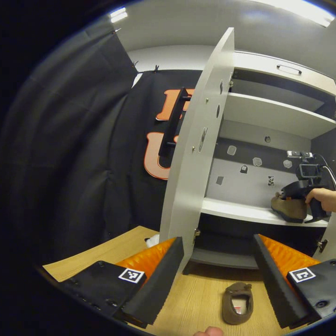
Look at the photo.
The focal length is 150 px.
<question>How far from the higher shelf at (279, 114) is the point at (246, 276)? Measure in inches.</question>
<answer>~31.6 in</answer>
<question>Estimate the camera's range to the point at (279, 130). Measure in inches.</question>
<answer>~21.7 in</answer>
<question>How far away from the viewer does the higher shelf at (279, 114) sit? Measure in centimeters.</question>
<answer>~41.6 cm</answer>
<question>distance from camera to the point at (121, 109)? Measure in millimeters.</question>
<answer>~968 mm</answer>
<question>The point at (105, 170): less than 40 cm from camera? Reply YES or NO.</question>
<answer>NO</answer>
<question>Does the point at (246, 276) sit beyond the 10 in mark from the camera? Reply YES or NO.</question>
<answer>YES</answer>
